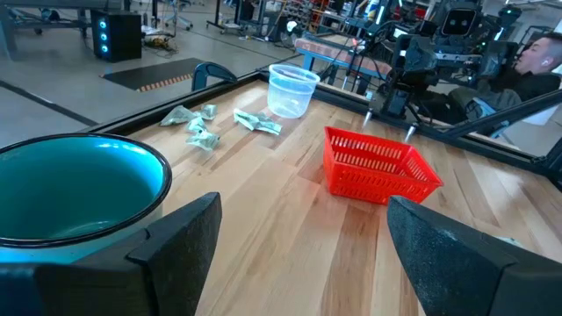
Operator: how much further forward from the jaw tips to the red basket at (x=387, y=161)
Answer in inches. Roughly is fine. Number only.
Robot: 14
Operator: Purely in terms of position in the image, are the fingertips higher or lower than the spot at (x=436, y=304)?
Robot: higher
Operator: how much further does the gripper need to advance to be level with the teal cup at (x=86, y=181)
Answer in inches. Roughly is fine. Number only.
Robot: 4
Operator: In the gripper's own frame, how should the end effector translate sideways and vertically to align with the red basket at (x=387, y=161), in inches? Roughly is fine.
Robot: 6 right, 4 down
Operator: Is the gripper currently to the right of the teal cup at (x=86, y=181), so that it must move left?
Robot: yes
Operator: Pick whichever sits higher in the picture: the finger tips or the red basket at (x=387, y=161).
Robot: the red basket at (x=387, y=161)
